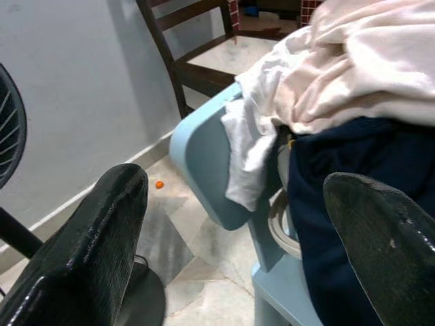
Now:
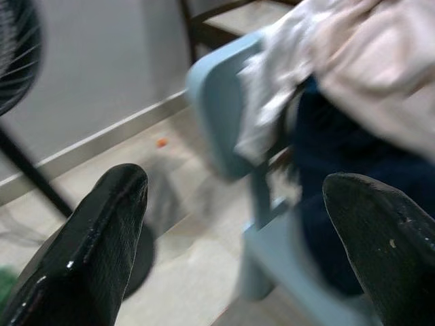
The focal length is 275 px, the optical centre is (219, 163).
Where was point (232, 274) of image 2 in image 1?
[248, 315]
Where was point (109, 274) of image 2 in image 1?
on the gripper
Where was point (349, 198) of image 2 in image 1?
on the gripper
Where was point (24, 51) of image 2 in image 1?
[8, 134]
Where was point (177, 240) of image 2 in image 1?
[187, 286]
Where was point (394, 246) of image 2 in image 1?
on the gripper
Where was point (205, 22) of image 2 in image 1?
[187, 64]
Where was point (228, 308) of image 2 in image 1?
out of view
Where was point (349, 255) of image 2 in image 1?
on the gripper
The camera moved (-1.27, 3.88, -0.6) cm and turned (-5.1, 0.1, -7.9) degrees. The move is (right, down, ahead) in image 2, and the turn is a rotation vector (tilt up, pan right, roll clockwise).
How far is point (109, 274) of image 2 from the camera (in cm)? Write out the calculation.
Match in image 1: it moves with the camera, so can't triangulate
Depth by eye ~ 6.7 cm
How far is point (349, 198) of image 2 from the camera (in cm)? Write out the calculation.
Match in image 1: it moves with the camera, so can't triangulate
Depth by eye ~ 8.5 cm
